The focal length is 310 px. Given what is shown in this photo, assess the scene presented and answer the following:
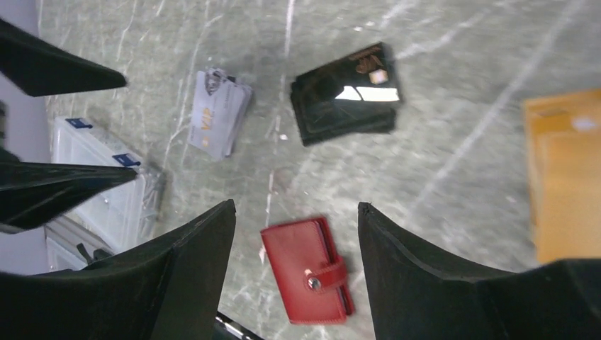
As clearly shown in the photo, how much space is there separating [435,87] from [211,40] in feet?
0.792

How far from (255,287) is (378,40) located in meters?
0.302

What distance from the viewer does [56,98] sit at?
53.0 cm

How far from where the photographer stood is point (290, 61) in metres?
0.295

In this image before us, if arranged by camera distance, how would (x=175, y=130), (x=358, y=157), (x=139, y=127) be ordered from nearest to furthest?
1. (x=358, y=157)
2. (x=175, y=130)
3. (x=139, y=127)

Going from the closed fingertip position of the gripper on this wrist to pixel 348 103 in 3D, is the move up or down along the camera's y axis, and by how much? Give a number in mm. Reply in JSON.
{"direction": "up", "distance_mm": 74}

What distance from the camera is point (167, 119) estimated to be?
0.397m

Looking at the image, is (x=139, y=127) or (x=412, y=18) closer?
(x=412, y=18)

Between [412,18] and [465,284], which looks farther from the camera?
[412,18]

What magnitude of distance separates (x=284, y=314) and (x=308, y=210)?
0.136 metres

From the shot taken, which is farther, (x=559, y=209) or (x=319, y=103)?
(x=319, y=103)

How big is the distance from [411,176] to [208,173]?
23.9 cm

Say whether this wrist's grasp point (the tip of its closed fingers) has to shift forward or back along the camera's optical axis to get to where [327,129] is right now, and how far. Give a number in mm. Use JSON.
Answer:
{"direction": "forward", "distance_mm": 129}

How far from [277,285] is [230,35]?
271 millimetres

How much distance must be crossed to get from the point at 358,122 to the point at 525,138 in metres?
0.122

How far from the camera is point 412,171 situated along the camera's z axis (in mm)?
257

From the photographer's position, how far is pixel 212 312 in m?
0.115

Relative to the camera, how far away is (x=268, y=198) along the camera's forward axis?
1.107 ft

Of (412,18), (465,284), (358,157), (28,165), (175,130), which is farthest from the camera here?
(175,130)

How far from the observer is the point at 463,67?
226 mm

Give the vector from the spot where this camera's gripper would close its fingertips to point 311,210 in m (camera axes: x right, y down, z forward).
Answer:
(0.011, 0.023, 0.164)

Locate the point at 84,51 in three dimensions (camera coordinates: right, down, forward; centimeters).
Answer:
(-33.6, -17.8, 46.2)

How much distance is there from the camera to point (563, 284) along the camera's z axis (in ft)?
0.110

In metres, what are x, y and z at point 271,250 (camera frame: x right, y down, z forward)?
(-0.037, 0.087, 0.326)

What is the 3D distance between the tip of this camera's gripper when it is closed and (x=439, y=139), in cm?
15.1

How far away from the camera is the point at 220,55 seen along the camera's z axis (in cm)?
33.5

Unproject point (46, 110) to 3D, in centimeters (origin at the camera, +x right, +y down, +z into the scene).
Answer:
(-48.7, -10.8, 57.0)
